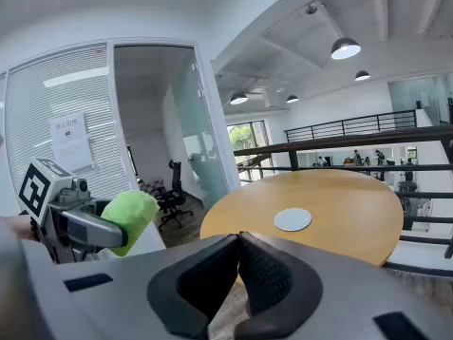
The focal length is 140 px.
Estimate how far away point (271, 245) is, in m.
0.086
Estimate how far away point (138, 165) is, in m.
3.560
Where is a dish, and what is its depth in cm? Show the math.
Position in the image: (293, 219)
Edges: (274, 219), (311, 219)
Apparent span = 311 − 274 = 37 px
Physical span ≈ 14.9 cm
Distance from the camera = focal length × physical span / apparent span = 140 × 14.9 / 37 = 56.4 cm
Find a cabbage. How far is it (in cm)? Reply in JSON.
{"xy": [131, 214], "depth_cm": 14.6}
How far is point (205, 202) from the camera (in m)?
2.314
